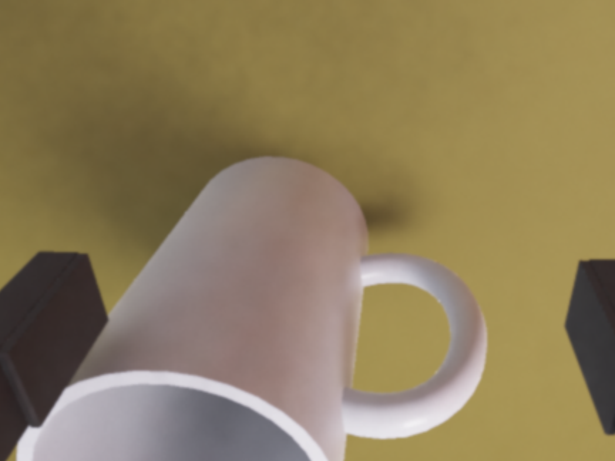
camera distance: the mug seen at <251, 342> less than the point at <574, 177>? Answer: Yes
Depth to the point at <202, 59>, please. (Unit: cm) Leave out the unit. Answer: 18.8
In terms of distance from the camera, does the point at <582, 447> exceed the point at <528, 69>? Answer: Yes
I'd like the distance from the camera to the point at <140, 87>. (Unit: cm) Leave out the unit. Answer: 19.6
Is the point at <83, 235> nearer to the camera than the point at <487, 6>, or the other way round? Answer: point at <487, 6>
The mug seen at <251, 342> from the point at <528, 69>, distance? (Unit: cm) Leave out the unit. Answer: 12.3
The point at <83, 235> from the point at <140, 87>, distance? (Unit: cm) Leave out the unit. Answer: 6.7
